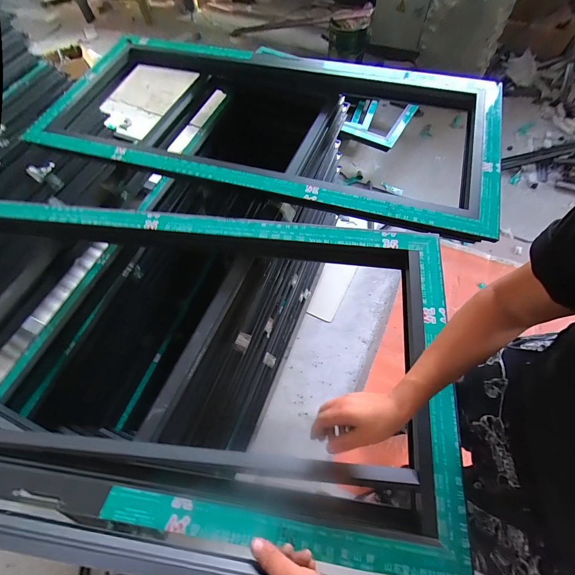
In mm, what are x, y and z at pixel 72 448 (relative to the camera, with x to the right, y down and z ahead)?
(-360, 271, 491)

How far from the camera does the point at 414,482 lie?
44.0 centimetres

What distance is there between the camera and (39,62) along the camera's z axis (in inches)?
46.79

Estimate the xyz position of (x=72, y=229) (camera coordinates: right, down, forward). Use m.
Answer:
(-0.534, -0.144, 0.721)

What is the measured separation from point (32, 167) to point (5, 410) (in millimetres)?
1077

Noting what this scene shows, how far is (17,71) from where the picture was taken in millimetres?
1148

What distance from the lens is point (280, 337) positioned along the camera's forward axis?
1.23m

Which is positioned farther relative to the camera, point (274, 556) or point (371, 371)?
point (371, 371)

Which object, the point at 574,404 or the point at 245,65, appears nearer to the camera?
the point at 574,404

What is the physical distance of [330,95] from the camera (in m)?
0.95

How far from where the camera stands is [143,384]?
1.16 meters

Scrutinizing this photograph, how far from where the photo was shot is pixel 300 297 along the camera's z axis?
1.39 m

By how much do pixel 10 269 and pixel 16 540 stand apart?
4.025ft

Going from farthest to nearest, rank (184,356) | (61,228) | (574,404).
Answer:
(61,228) → (184,356) → (574,404)

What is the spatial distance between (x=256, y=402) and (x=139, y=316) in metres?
0.56

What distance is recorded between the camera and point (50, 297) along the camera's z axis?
1583 millimetres

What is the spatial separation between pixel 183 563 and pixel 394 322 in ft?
4.16

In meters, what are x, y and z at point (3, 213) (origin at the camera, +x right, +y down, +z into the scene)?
(-0.697, -0.182, 0.716)

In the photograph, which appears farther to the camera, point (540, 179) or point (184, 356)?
point (540, 179)

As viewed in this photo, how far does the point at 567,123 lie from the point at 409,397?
2628 millimetres

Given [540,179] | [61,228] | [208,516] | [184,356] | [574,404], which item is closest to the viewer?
[574,404]

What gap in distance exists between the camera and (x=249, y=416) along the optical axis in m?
1.15

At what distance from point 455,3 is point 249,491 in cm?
231.2
